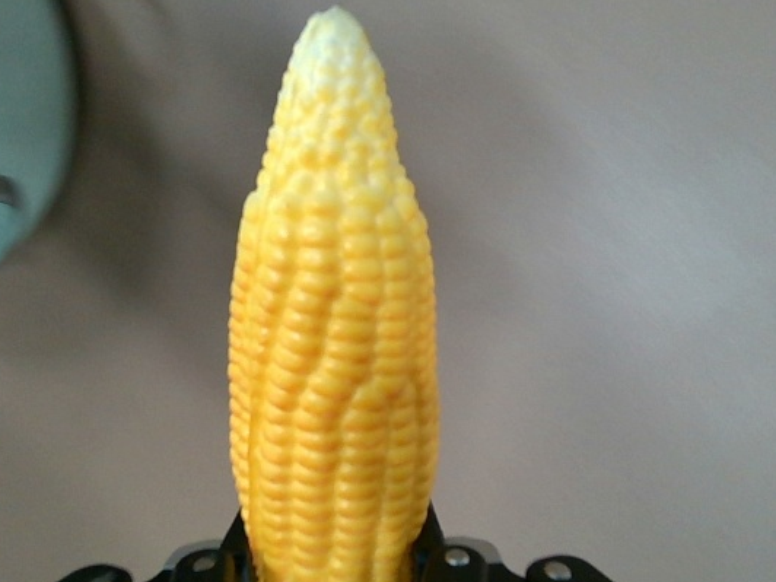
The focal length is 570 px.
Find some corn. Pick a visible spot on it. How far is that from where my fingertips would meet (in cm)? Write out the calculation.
Where the fingertips would meet: at (341, 508), depth ≈ 16.4 cm
Corn: at (334, 403), depth ≈ 10.8 cm
Ahead = object depth − fingertip depth = 10.8 − 16.4 = -5.6 cm
Right of the fingertips ≈ 0.2 cm
Down from the fingertips ≈ -4.1 cm
Distance = √(ahead² + right² + down²) = √((-5.6)² + 0.2² + (-4.1)²) = 6.9 cm
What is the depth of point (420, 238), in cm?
10.8
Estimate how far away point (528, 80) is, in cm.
27.2
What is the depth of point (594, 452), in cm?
31.7
